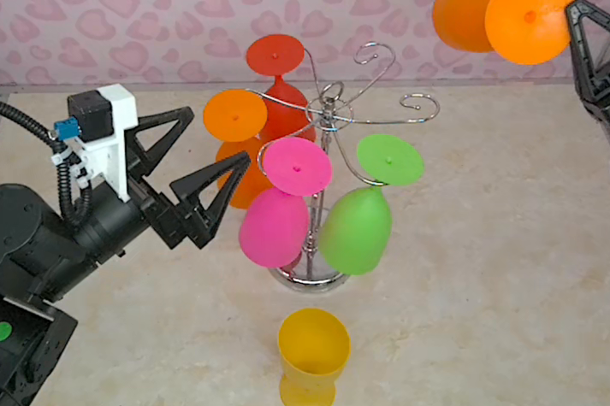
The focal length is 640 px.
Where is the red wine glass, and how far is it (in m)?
(277, 55), 0.815 m
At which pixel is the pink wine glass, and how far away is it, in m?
(297, 169), 0.689 m
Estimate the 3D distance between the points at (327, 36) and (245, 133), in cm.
49.9
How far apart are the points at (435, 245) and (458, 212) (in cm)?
8.1
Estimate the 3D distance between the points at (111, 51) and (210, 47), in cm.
18.7
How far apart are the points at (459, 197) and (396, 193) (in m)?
0.106
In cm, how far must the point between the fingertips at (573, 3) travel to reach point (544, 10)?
2.3
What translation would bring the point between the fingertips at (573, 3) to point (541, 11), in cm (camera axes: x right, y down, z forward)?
-2.5, 0.5, 0.3
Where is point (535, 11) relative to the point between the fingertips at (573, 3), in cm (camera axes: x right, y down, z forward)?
-2.9, 0.6, 0.3
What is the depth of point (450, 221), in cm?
103.8
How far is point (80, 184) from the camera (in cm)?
51.3
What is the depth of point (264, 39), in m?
0.830
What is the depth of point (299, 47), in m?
0.820
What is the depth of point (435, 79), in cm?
126.5
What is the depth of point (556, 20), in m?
0.517
